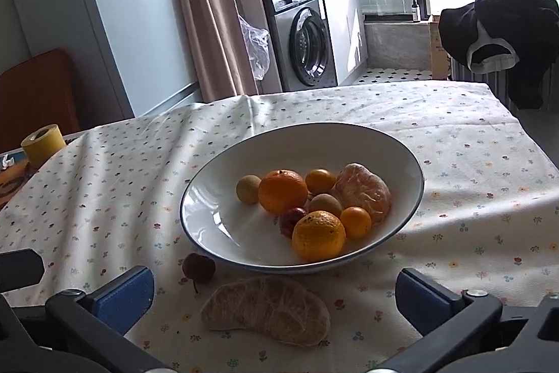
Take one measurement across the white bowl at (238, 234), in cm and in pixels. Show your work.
Physical size ≈ 20.1 cm
Edges: (181, 221), (423, 175)
Size in the image = √((423 − 181)² + (221 − 175)²) = 246 px
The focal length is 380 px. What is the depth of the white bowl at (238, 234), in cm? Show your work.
Depth = focal length × physical size ÷ size in the image = 380 × 20.1 ÷ 246 = 31.0 cm
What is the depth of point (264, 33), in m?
1.542
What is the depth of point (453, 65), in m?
1.169
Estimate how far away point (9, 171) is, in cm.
62.0
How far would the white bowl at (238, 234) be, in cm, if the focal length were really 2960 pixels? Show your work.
Depth = focal length × physical size ÷ size in the image = 2960 × 20.1 ÷ 246 = 241.9 cm
